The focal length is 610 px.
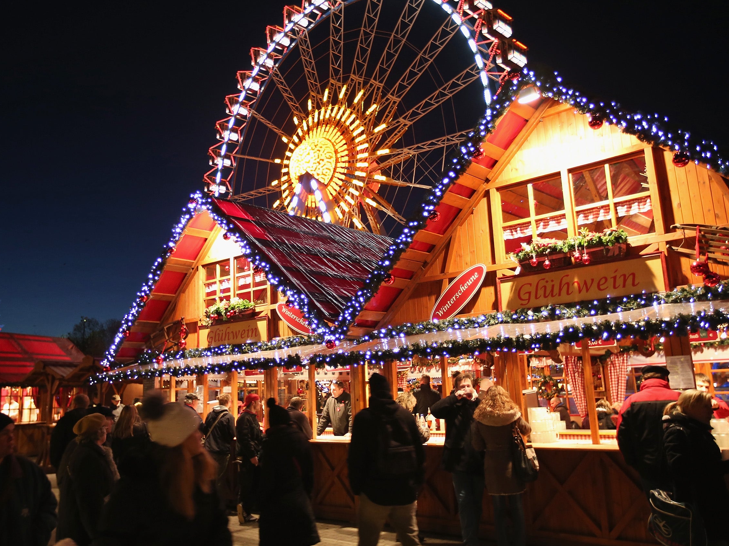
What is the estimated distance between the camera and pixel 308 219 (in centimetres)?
1535

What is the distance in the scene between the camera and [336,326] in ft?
30.1

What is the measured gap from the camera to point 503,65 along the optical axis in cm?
1298

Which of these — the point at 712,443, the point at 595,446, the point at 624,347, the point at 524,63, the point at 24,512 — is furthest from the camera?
the point at 524,63

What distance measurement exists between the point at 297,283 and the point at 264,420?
301 cm

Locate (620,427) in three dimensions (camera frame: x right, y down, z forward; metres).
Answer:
(2.12, 1.28, 5.25)

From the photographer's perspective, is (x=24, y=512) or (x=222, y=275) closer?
(x=24, y=512)

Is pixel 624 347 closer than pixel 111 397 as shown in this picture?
Yes

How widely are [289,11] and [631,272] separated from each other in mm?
14022

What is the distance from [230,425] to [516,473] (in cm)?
391

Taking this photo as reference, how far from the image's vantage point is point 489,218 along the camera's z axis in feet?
28.6

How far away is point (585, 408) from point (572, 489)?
4765 millimetres

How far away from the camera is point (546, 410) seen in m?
9.02

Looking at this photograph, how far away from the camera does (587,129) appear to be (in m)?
8.02

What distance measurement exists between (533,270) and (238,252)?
22.2ft

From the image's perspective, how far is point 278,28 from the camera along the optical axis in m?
17.9

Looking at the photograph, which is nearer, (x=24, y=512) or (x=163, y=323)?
(x=24, y=512)

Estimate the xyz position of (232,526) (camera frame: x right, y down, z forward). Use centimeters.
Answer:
(-173, 331, 804)

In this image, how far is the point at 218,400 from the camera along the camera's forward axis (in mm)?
8791

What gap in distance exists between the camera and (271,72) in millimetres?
18158

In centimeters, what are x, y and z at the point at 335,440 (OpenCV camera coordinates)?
(-43, 240, 885)

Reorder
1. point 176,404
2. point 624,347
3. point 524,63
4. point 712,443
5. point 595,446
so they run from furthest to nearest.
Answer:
point 524,63 > point 624,347 > point 595,446 > point 712,443 > point 176,404

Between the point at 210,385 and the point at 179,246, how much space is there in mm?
3798
